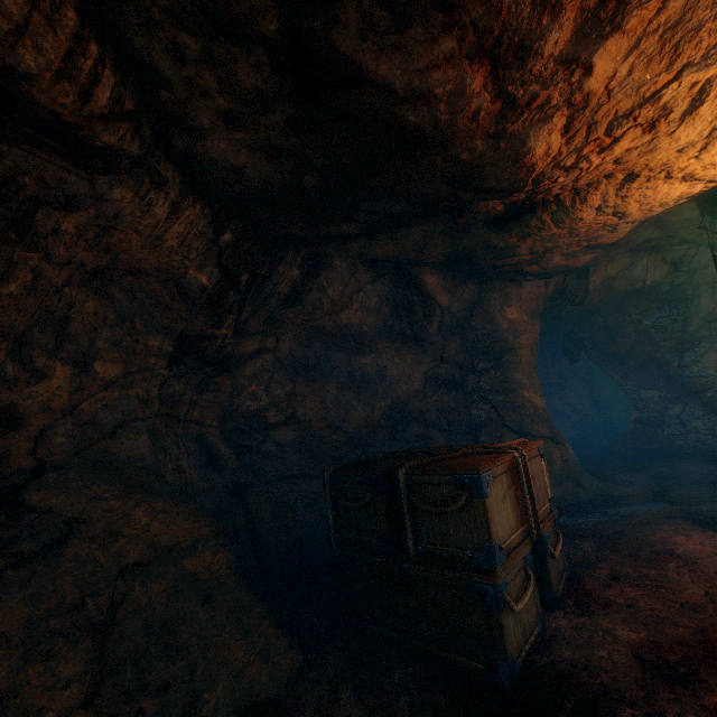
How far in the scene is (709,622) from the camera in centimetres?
337

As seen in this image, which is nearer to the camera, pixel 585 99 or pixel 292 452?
pixel 585 99

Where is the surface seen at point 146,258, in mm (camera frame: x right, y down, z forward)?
(-2397, -1132, 4047)

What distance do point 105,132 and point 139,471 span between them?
377 cm

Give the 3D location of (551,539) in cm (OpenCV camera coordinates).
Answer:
(235, 220, 436)

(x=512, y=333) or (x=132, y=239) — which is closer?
(x=132, y=239)

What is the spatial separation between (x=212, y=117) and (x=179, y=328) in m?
2.67

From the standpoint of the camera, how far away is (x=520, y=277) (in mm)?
7578

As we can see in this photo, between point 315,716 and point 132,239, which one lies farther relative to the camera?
point 132,239

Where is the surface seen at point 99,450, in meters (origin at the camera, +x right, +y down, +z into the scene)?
(-3.13, 1.12, 4.33)

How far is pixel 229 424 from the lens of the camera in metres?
6.31

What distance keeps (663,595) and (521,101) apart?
5.16 meters

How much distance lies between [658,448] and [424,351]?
8.51m

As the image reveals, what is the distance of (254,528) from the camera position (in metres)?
5.58

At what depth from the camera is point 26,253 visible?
299cm

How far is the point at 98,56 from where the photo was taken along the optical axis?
2.38m

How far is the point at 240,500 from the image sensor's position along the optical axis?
590cm

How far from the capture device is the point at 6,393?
344cm

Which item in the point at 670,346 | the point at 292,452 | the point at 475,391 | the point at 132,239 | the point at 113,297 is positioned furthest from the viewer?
the point at 670,346

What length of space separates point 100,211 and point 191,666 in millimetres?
4062

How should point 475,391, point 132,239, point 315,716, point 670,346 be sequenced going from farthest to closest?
point 670,346, point 475,391, point 132,239, point 315,716

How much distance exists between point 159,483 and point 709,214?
823cm

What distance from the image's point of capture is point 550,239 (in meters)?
5.77
